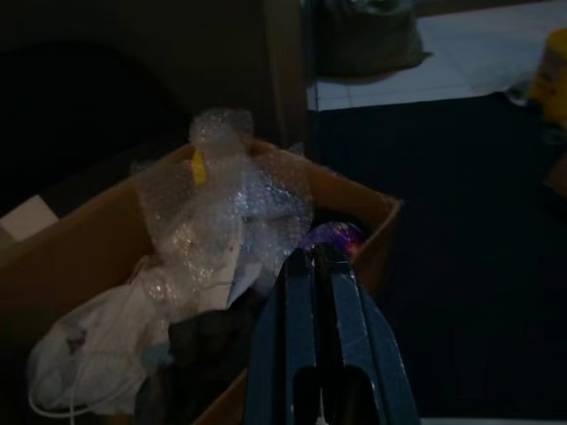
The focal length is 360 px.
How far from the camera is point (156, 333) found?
418 millimetres

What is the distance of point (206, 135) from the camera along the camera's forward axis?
0.505 m

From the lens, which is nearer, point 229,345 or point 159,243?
point 229,345

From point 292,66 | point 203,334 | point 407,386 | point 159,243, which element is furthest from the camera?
point 292,66

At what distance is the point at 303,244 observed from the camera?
408mm

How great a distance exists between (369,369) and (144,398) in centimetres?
41.5

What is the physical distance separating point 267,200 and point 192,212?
0.095 meters

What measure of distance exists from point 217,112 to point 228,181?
104 mm

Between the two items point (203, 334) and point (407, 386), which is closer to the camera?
point (407, 386)

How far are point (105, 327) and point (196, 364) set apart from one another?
0.657 feet

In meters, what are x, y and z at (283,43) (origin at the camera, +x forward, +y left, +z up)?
(0.574, 0.003, 0.266)

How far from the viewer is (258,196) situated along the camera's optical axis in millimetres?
454

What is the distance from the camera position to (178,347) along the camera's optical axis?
0.323 metres

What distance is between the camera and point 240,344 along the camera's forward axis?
0.333m

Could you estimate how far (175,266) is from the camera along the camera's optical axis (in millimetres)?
426

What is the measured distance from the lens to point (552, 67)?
4.079 feet

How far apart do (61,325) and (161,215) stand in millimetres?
198

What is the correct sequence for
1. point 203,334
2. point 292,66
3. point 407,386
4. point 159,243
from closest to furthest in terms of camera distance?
point 407,386 → point 203,334 → point 159,243 → point 292,66

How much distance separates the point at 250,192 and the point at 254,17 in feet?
0.932

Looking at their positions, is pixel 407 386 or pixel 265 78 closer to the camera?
pixel 407 386

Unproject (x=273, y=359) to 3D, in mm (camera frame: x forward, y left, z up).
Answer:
(69, 2, -28)

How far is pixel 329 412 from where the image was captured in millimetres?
74

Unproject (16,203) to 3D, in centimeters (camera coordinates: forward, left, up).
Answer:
(48.7, 36.2, 1.1)
